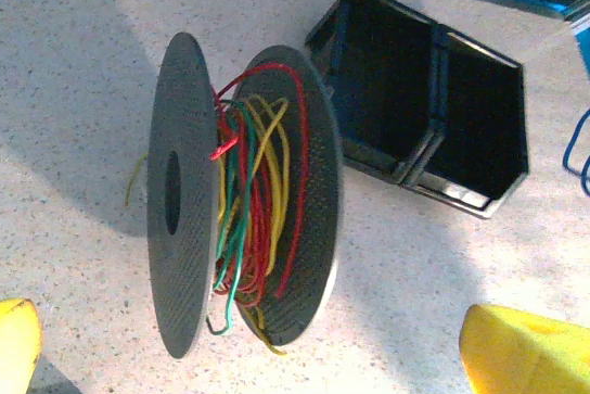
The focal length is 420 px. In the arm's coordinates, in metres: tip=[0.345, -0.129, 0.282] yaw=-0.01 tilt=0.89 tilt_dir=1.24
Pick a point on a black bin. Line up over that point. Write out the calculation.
Black bin: at (433, 112)
Where the gripper would land: (122, 327)
Gap right in the picture: about 0.262 m
Gap up in the picture: about 0.199 m
Picture right, in the arm's axes = (cos(yaw), sin(yaw)) = (cos(-0.01), sin(-0.01)) = (1.000, -0.010)
Picture up, in the arm's axes = (-sin(yaw), cos(yaw)) = (0.010, 1.000)
Move = gap right * picture right + gap up * picture up = 0.262 * (1.000, -0.010) + 0.199 * (0.010, 1.000) = (0.264, 0.196) m
Target = tip + move = (0.345, -0.129) + (0.264, 0.196) = (0.609, 0.067) m
Distance to move = sqrt(0.264^2 + 0.196^2) = 0.329 m
Lined up before moving (within 0.02 m)? 0.329 >= 0.02, so no
